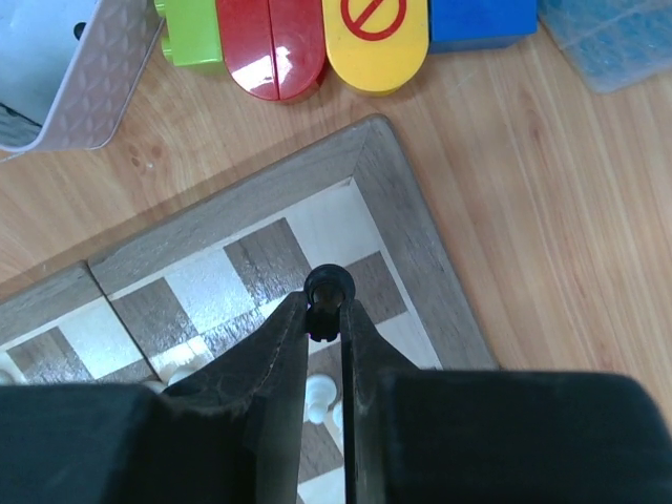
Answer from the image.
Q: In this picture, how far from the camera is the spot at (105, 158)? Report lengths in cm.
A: 21.0 centimetres.
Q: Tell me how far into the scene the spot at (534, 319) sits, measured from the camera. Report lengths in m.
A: 0.226 metres.
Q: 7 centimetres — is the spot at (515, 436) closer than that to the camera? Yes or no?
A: Yes.
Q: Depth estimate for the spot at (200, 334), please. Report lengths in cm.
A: 20.4 centimetres.
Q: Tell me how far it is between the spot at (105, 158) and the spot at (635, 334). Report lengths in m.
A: 0.275 metres.
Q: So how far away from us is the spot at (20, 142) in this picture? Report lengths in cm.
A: 17.1 centimetres.
